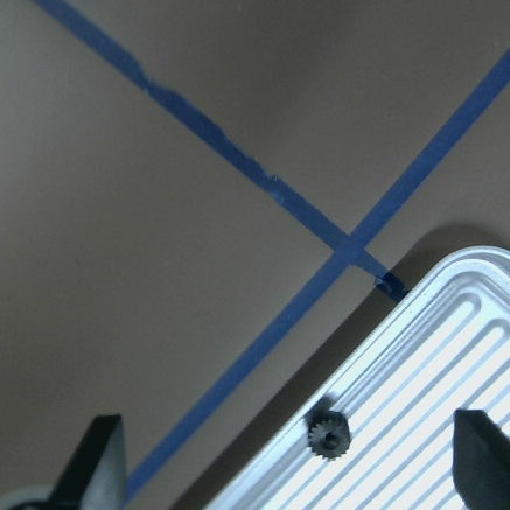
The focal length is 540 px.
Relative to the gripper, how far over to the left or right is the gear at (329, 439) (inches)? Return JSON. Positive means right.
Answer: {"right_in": 1.2}
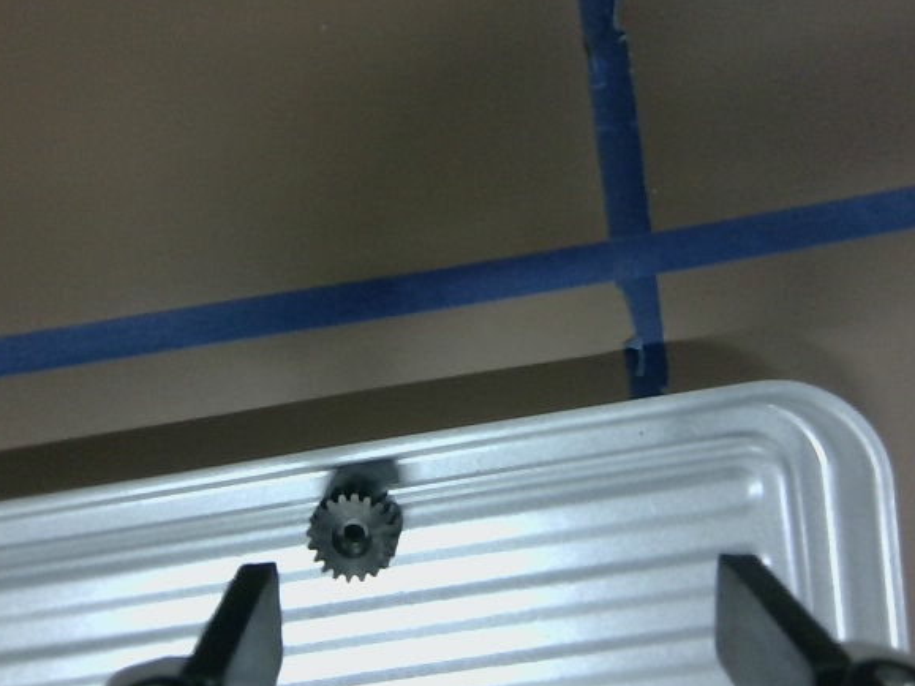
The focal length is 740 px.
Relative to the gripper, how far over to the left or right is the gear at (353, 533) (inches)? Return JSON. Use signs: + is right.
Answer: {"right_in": -1.3}
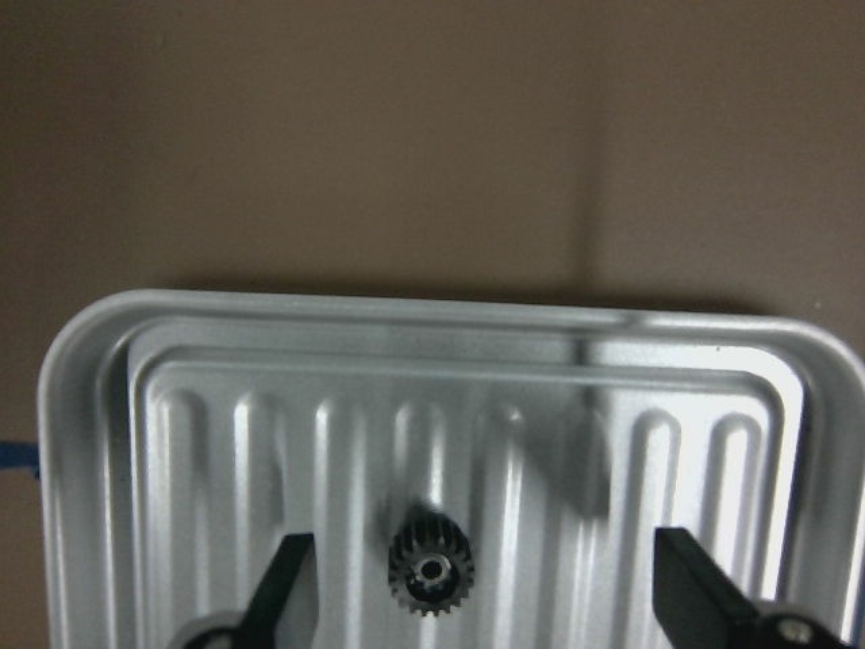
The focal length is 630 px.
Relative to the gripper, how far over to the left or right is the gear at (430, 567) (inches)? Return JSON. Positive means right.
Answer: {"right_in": -0.5}
